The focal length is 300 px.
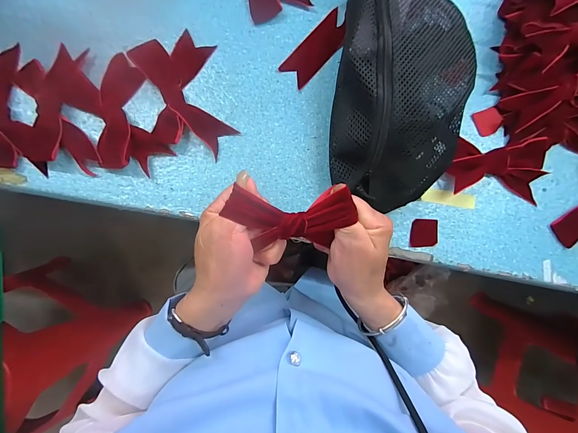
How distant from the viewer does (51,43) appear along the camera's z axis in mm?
354

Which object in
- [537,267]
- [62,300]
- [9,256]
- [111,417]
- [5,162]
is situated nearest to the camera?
[111,417]

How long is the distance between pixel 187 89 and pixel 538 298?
131.0cm

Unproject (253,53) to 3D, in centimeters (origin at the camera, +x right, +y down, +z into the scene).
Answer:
(-4.4, -20.2, 37.6)

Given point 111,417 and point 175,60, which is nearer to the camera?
point 111,417

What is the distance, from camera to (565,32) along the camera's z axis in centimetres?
34.9

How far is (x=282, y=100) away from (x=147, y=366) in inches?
12.54

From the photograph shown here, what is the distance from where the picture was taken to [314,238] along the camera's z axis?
27.4cm

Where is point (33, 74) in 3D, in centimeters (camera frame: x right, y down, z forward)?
(-29.0, -16.1, 34.8)

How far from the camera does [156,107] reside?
362 mm

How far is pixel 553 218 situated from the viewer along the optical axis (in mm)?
388

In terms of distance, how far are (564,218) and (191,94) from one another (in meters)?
0.490

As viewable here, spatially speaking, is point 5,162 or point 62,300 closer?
point 5,162

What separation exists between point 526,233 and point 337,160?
26.6 centimetres

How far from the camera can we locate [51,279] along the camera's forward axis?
86.8 centimetres

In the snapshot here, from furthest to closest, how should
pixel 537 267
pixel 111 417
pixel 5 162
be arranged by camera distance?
pixel 537 267, pixel 5 162, pixel 111 417

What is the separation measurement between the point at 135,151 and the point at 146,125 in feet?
0.111

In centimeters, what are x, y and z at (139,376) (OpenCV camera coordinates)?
(-13.4, 14.3, 27.2)

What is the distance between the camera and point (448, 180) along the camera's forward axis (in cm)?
38.0

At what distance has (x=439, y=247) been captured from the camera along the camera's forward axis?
0.374 meters

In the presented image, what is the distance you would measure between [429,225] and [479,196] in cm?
7.6

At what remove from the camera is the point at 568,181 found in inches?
15.51

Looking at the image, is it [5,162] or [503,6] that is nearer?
[5,162]
